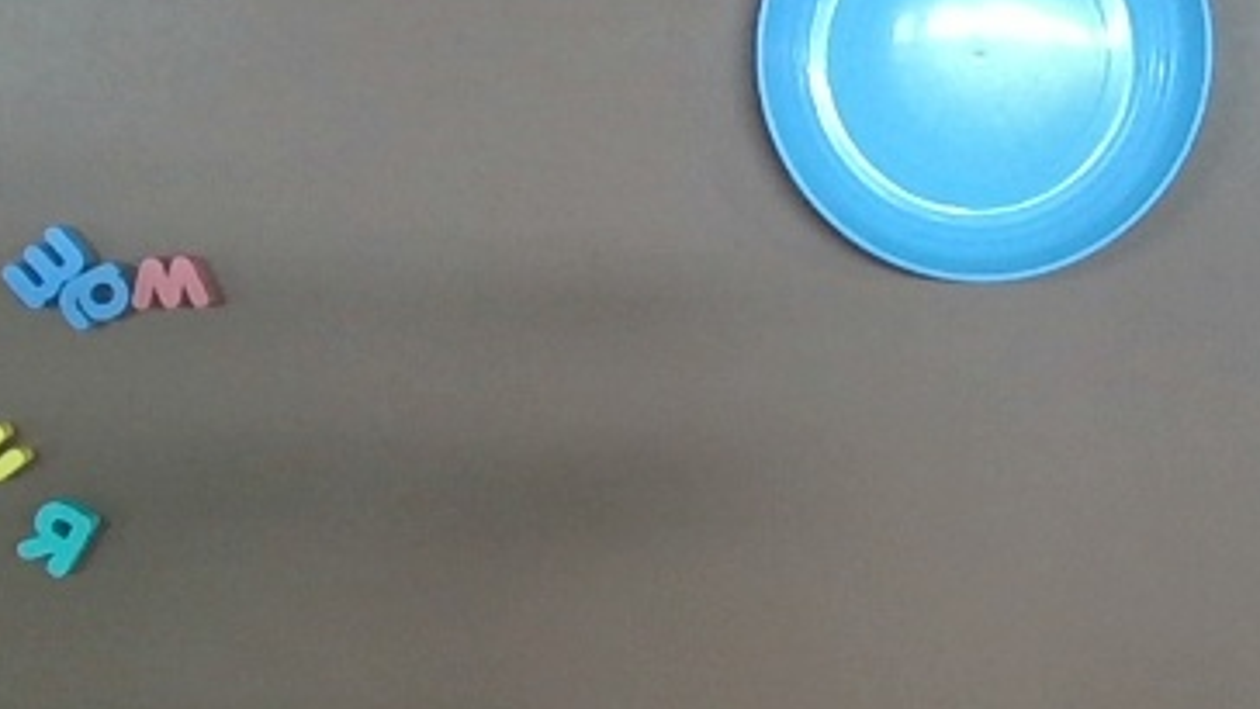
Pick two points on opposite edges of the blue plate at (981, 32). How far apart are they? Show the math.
True span ≈ 19.5 cm
Edges: (759, 51), (1209, 51)
Apparent span = 1209 - 759 = 450 px
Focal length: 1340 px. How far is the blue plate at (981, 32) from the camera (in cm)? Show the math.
Distance from the camera = focal length · true span / apparent span = 1340 · 19.5 / 450 = 58.1 cm
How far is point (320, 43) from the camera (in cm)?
60.3
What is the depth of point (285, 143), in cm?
60.9
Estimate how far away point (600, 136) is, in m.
0.608
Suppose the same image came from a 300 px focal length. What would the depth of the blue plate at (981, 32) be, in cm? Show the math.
Distance from the camera = focal length · true span / apparent span = 300 · 19.5 / 450 = 13.0 cm
